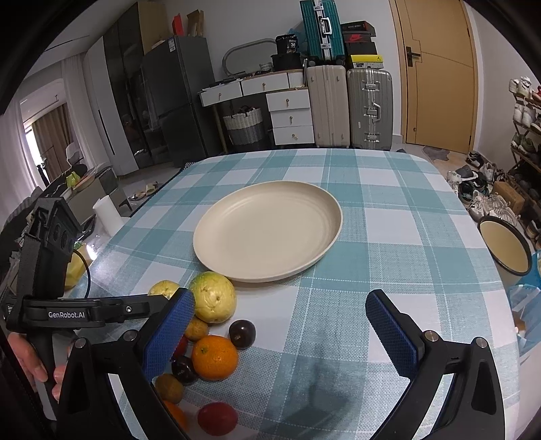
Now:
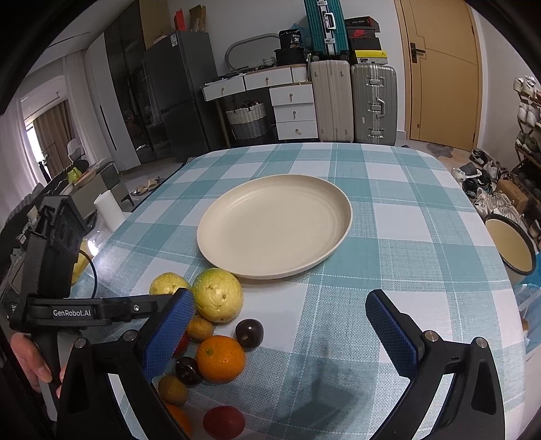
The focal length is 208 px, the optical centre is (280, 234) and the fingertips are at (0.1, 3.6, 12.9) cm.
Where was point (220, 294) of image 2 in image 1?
[214, 296]
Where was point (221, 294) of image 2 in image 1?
[215, 296]
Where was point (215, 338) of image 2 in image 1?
[210, 338]
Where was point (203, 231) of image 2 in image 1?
[199, 236]
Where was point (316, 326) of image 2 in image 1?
[306, 326]
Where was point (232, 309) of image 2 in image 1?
[225, 311]
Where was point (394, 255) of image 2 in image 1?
[383, 258]
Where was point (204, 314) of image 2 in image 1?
[199, 315]
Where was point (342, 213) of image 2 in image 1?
[333, 218]
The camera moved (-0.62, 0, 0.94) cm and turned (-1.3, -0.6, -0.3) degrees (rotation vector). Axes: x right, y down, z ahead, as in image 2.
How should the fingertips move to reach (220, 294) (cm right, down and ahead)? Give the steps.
In image 1: (214, 296)
Lens distortion: small
Corrected for the turn = (214, 296) rotated by (1.3, 0.6, 0.3) degrees = (216, 290)
Shift in x = 216 - 220 = -4 px, too small to triangulate
Depth by eye ~ 16.7 cm
Right of the camera ~ -5.1 cm
Down from the camera ~ 5.1 cm
From the fingertips = (right, down, depth) - fingertips = (-5.1, 5.1, 16.7) - (0.1, 3.6, 12.9) = (-5.2, 1.5, 3.8) cm
Between the fingers? no
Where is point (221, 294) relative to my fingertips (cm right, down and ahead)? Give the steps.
In image 1: (215, 296)
Lens distortion: small
Corrected for the turn = (215, 296) rotated by (1.3, 0.6, 0.3) degrees = (217, 290)
Shift in x = 217 - 221 = -4 px, too small to triangulate
Depth by eye ~ 16.7 cm
Right of the camera ~ -5.0 cm
Down from the camera ~ 5.1 cm
From the fingertips = (right, down, depth) - fingertips = (-5.0, 5.1, 16.7) - (0.1, 3.6, 12.9) = (-5.1, 1.5, 3.8) cm
Between the fingers? no
